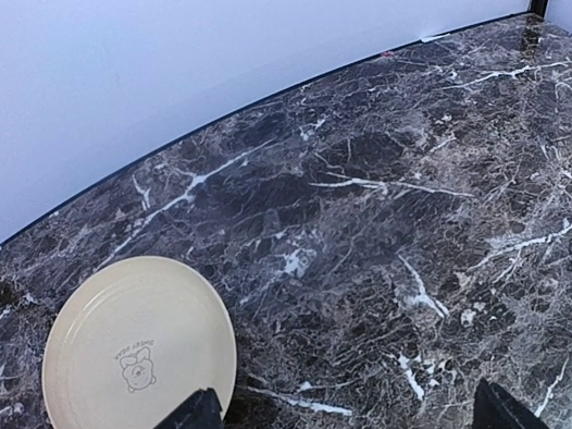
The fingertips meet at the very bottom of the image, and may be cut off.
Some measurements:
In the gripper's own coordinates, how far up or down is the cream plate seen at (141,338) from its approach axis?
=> down: 133 mm
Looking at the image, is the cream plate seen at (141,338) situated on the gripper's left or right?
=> left
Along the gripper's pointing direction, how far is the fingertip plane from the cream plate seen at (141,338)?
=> 155 mm
